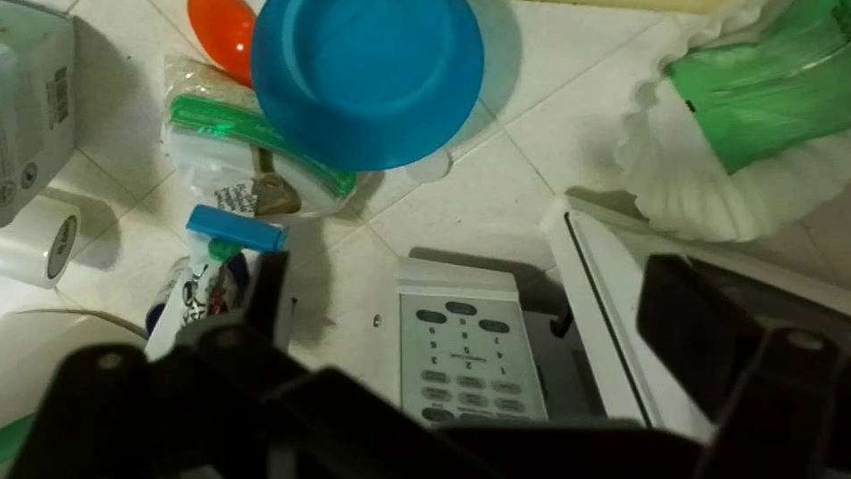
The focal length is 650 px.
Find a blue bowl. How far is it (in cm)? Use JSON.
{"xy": [367, 59], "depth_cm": 37.7}
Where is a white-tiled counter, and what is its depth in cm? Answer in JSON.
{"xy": [584, 55], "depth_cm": 36.9}
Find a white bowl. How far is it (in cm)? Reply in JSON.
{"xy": [710, 193], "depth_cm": 38.6}
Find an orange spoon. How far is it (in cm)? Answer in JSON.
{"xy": [223, 29], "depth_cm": 36.4}
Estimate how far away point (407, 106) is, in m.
0.39
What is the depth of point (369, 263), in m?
0.45
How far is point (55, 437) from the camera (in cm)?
9.0
